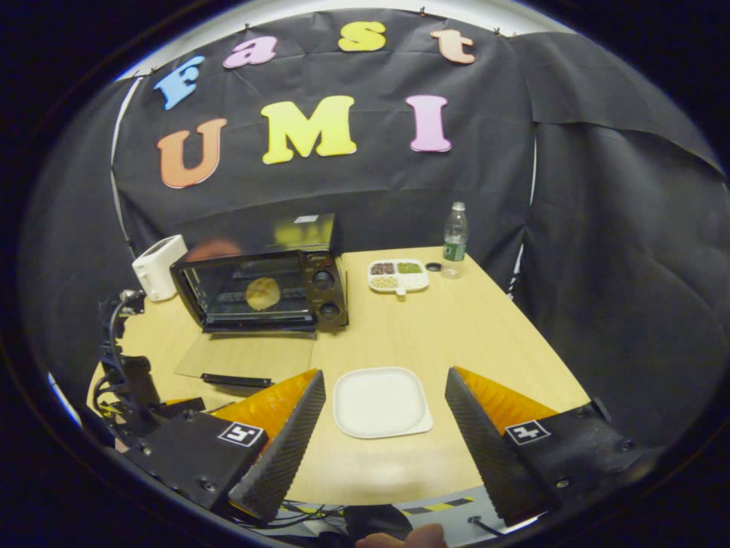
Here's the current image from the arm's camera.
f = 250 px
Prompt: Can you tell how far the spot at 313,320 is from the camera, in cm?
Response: It's roughly 47.1 cm from the lens.

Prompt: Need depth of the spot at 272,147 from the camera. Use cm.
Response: 78.1 cm, roughly.

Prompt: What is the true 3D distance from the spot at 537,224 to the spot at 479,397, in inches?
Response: Close to 40.9 in.

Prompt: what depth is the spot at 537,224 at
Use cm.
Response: About 82.8 cm from the camera.

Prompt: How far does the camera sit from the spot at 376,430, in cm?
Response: Depth: 27.3 cm.

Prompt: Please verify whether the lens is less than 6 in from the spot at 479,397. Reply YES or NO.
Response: YES

